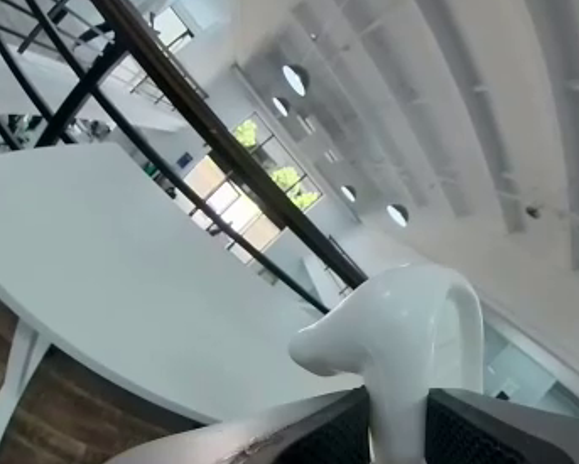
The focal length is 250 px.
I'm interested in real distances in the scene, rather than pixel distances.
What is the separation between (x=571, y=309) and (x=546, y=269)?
972 mm

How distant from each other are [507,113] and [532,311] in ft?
10.556

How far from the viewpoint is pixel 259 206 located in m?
8.567

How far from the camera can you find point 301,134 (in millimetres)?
7533

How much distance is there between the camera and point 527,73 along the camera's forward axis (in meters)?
1.867

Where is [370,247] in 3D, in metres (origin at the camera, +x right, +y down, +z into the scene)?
(2.385, 0.434, 7.441)

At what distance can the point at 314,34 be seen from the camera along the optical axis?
4934 millimetres

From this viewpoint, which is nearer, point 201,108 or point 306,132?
point 201,108

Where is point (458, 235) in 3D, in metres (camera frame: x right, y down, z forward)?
(3.901, -0.011, 5.132)

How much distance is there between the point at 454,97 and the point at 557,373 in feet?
19.296

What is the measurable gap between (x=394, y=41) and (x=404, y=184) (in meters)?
3.799

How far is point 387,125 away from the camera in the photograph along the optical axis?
5313 millimetres

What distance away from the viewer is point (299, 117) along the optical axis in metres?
7.230

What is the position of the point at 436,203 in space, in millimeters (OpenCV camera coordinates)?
(3649, -840, 5803)

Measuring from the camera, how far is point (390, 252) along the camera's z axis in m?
6.621

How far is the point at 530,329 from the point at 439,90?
4.253 meters

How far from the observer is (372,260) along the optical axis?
273.30 inches

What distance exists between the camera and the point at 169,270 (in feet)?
1.892

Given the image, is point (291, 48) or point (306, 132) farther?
point (306, 132)

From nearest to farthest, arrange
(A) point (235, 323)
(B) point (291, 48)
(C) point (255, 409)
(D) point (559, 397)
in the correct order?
(C) point (255, 409), (A) point (235, 323), (D) point (559, 397), (B) point (291, 48)

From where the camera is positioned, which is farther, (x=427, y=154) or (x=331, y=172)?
(x=331, y=172)

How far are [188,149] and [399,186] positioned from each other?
6.367 m

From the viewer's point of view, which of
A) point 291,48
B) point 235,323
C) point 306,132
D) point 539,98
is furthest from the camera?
point 306,132
